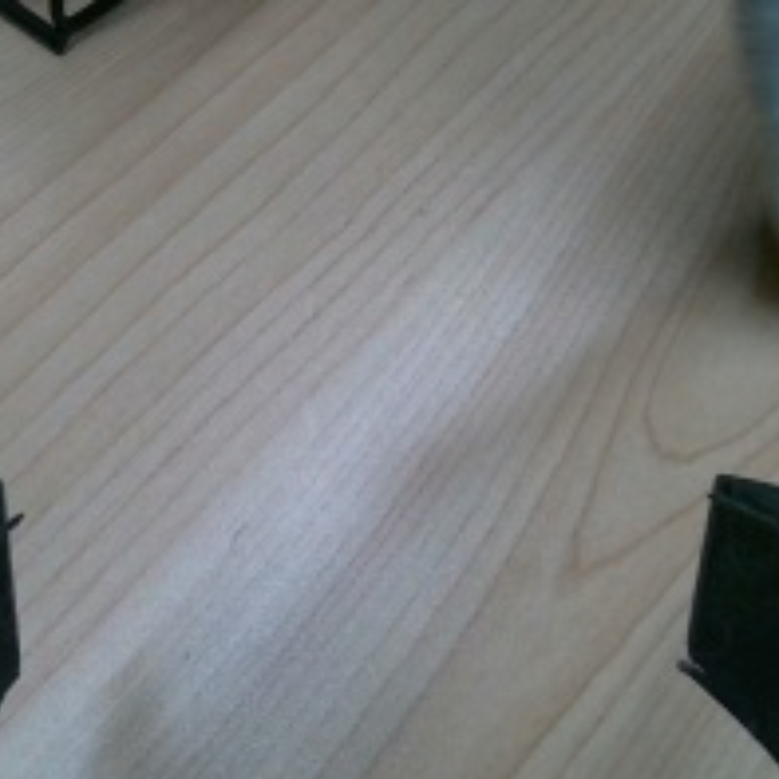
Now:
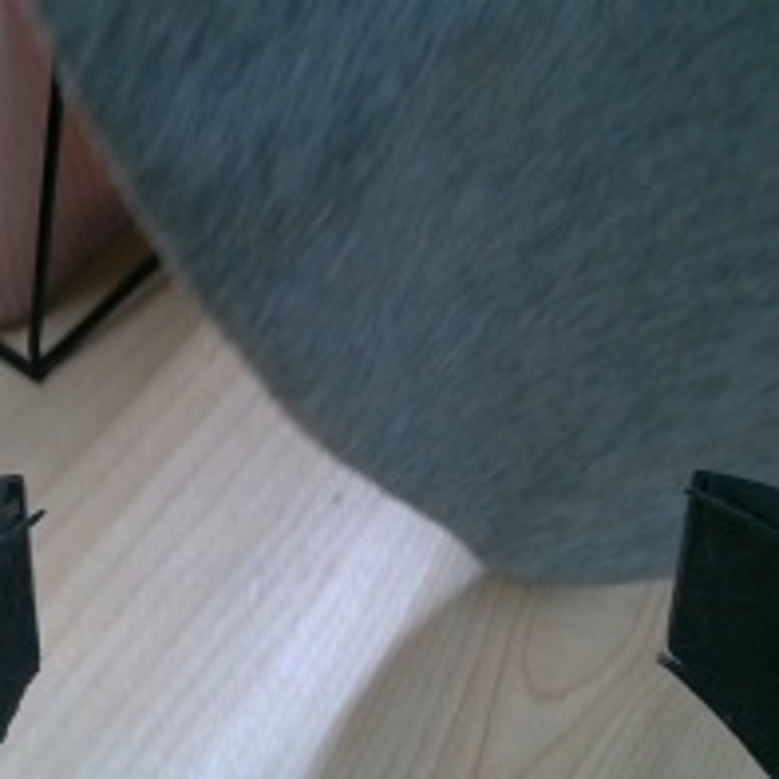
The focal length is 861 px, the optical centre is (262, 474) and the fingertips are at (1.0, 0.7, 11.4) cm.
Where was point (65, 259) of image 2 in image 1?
out of view
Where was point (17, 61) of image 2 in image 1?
out of view
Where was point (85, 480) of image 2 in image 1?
[109, 165]
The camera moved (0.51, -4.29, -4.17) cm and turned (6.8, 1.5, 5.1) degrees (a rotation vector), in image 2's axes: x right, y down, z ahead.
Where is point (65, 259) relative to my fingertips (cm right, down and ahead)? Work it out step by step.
In image 1: out of view, so can't triangulate
Depth by eye ≈ 25.8 cm
Right of the camera = (x − centre x) × depth ÷ focal length = (65 − 262) × 25.8 ÷ 861 = -5.9 cm
Down from the camera = (y − centre y) × depth ÷ focal length = (259 − 474) × 25.8 ÷ 861 = -6.4 cm
Offset = (right, down, depth) − fingertips = (-5.9, -6.4, 25.8) − (1.0, 0.7, 11.4) = (-6.9, -7.1, 14.4) cm
Between the fingers? no
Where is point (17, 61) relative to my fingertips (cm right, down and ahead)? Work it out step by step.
In image 1: out of view, so can't triangulate
Depth by eye ≈ 20.1 cm
Right of the camera = (x − centre x) × depth ÷ focal length = (17 − 262) × 20.1 ÷ 861 = -5.7 cm
Down from the camera = (y − centre y) × depth ÷ focal length = (61 − 474) × 20.1 ÷ 861 = -9.6 cm
Offset = (right, down, depth) − fingertips = (-5.7, -9.6, 20.1) − (1.0, 0.7, 11.4) = (-6.7, -10.3, 8.7) cm
Between the fingers? no
